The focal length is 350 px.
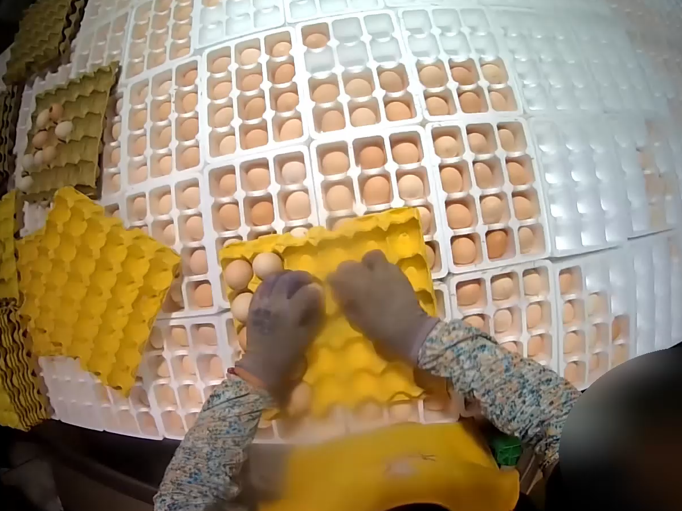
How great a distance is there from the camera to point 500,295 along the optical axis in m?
0.532

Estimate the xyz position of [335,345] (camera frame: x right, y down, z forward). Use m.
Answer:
(-0.009, 0.133, 0.507)

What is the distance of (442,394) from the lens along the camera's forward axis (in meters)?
0.545

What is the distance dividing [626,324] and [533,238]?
0.266 metres

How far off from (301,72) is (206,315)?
445 millimetres

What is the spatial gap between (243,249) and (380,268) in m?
0.211

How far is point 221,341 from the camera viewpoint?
0.553 metres

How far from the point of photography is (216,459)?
1.133 ft

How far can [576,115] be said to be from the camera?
1.651ft

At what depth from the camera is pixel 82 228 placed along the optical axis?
1.628ft

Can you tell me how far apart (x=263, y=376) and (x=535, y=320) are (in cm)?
45.4

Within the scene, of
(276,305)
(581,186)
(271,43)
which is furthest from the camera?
(271,43)

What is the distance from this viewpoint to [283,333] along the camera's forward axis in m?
0.414

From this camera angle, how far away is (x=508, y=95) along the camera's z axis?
1.743ft

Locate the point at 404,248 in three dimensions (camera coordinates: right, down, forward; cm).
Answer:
(9.2, -1.0, 50.4)

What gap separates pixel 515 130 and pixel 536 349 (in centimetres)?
38.7

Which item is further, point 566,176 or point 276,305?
point 566,176

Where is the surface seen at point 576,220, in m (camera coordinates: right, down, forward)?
(0.408, -0.059, 0.506)

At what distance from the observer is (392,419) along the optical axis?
53.4 centimetres

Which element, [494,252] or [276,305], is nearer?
[276,305]

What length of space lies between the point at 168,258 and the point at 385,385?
40.9 centimetres

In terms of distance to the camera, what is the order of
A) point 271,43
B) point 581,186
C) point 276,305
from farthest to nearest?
point 271,43 → point 581,186 → point 276,305
